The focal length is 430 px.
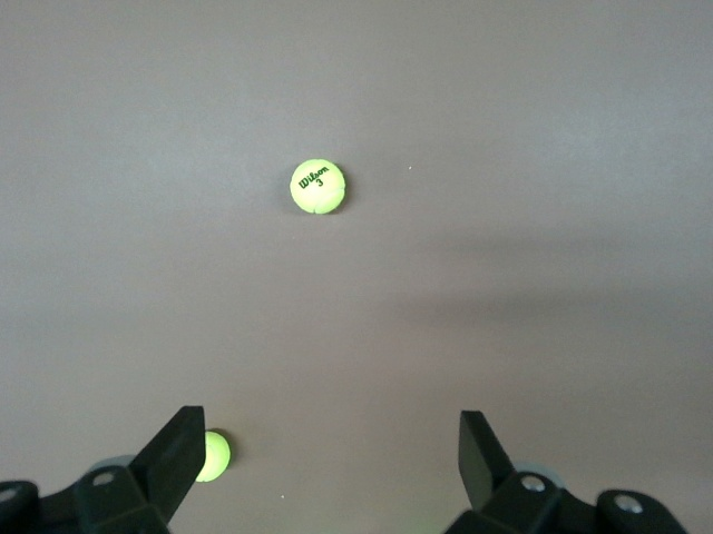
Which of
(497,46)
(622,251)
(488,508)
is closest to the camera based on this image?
(488,508)

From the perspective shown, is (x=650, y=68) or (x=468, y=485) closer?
(x=468, y=485)

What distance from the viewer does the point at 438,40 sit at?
1.787 feet

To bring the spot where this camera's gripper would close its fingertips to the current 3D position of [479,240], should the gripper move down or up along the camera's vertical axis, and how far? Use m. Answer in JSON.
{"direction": "up", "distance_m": 0.104}

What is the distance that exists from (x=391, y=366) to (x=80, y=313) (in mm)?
456

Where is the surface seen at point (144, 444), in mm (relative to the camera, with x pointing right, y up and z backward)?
(-329, -264, -653)

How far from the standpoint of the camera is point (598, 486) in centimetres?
64.6

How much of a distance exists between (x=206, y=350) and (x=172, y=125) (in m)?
0.316

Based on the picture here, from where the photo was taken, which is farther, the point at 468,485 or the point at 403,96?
the point at 403,96

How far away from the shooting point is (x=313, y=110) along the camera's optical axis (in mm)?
564

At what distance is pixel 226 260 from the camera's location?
60.1 centimetres

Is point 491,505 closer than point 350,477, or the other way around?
point 491,505

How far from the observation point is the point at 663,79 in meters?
0.546

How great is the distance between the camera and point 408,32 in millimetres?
544

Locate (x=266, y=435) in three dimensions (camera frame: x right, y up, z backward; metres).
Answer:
(-0.140, -0.246, -0.645)

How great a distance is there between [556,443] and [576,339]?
0.529 ft

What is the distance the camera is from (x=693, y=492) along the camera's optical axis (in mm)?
644

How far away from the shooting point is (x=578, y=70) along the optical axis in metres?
0.547

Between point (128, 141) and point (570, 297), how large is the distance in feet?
2.102

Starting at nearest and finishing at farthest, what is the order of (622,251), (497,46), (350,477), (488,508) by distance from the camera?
(488,508)
(497,46)
(622,251)
(350,477)

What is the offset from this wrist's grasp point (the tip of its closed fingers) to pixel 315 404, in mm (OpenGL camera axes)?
(-55, -133, -470)

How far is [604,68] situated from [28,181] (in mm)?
781

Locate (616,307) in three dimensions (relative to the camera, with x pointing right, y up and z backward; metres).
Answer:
(0.358, -0.050, -0.599)

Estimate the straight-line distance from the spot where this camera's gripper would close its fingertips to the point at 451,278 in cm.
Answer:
45.7

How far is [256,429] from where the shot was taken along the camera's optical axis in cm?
64.4

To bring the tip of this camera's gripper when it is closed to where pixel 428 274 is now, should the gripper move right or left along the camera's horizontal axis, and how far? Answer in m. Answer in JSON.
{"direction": "right", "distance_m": 0.105}

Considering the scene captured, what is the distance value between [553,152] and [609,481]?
0.494 m
